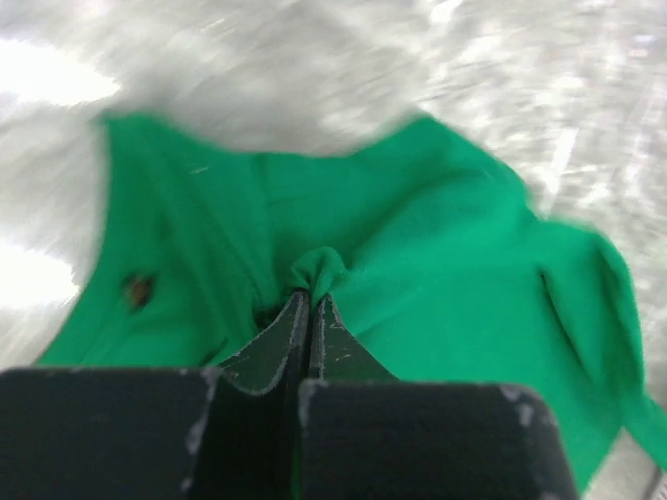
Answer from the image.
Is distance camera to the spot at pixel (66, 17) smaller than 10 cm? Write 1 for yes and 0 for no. 0
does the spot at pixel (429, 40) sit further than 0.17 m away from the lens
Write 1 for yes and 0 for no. 1
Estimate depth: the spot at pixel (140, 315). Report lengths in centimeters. Around 19.3 cm.
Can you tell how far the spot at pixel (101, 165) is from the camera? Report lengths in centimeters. Around 17.4 cm.
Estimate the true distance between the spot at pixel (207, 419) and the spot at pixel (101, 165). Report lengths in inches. Around 6.8 in.
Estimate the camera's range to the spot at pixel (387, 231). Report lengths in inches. Around 9.0 in.
